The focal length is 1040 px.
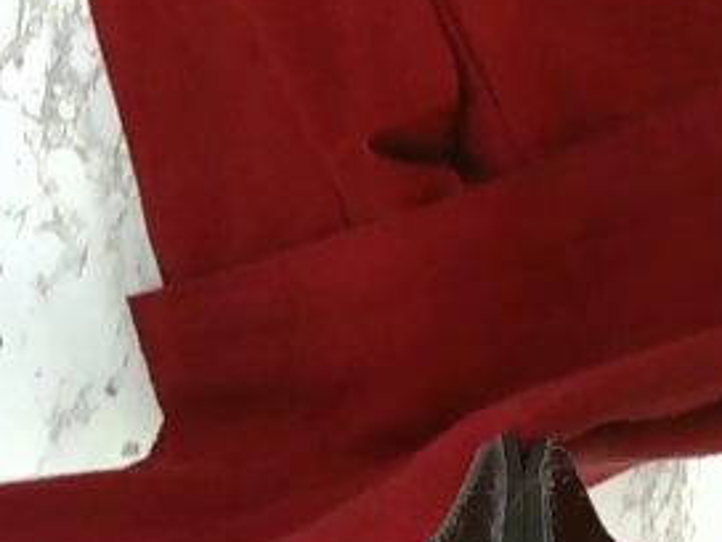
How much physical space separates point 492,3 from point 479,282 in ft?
0.27

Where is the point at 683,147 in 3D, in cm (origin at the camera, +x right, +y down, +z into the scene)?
(8.7, -3.3, 27.2)

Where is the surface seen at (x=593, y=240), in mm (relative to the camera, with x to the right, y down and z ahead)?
(66, -9, 290)

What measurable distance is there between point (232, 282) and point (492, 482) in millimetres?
255

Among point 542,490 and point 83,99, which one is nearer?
point 542,490

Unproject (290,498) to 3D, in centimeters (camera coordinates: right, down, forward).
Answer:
(-2.0, 6.8, 31.6)

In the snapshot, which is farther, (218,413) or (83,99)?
(83,99)

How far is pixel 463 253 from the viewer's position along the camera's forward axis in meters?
0.31

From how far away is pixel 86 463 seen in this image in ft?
1.49

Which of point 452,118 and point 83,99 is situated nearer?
point 452,118

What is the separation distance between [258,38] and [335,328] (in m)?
0.10

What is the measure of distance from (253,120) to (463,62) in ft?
0.29

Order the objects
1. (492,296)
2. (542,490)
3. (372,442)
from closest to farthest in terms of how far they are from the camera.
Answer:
(542,490) → (492,296) → (372,442)

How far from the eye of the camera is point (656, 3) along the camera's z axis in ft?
0.91

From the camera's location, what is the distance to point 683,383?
22.5 cm

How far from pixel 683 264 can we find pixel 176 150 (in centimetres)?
19.8

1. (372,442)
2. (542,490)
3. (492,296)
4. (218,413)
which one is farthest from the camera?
(218,413)

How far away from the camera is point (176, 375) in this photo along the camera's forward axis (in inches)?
15.51

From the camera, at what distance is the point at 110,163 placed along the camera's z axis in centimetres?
42.2

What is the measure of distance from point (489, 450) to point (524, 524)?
0.03 metres

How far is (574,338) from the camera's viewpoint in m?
0.30

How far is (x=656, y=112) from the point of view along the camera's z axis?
27.6 centimetres

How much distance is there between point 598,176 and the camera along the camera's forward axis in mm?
287
